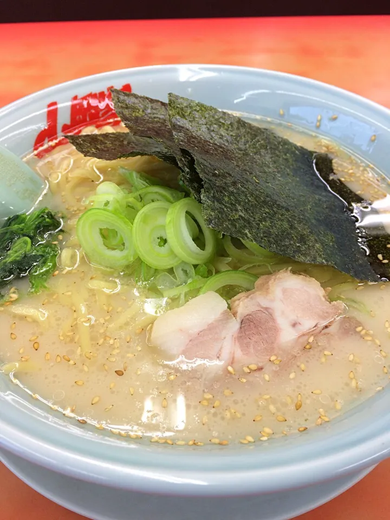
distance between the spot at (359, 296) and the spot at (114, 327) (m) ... 0.094
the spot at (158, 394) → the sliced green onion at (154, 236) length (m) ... 0.061
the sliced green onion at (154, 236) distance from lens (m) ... 0.237
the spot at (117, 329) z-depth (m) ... 0.230
